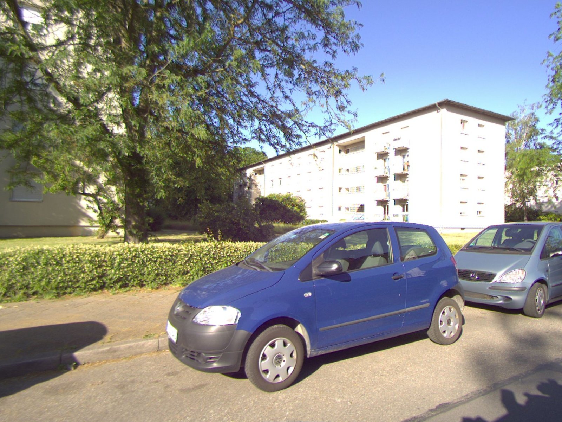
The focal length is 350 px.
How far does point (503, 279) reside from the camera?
561 cm

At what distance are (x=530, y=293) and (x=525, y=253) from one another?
27.2 inches

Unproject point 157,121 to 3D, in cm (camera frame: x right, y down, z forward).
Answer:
(-265, -186, 768)

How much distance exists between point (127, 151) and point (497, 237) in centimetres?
885

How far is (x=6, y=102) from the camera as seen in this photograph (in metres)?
10.6

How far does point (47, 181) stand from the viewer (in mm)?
18736

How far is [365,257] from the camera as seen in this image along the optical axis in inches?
170

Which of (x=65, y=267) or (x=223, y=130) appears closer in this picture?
(x=65, y=267)

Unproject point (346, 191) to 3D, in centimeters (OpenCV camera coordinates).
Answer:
(964, -270, 5013)

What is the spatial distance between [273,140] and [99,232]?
35.7 ft

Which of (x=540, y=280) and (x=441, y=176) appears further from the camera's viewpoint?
(x=441, y=176)

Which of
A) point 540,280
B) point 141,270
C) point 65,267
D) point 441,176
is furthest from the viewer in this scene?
point 441,176

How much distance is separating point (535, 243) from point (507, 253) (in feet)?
1.66

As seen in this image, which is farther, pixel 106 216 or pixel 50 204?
pixel 50 204

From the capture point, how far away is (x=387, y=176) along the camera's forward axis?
40673 millimetres

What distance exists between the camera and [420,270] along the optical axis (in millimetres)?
4136

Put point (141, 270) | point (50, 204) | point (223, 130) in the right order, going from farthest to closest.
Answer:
point (50, 204) > point (223, 130) > point (141, 270)

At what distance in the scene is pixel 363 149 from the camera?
44.5 meters

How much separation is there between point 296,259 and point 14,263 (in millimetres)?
5373

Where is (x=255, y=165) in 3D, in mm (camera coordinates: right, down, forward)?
(-5430, -9469, 76178)

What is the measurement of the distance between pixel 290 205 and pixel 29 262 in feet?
120

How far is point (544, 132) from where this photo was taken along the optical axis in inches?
1404

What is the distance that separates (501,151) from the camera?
38937 millimetres
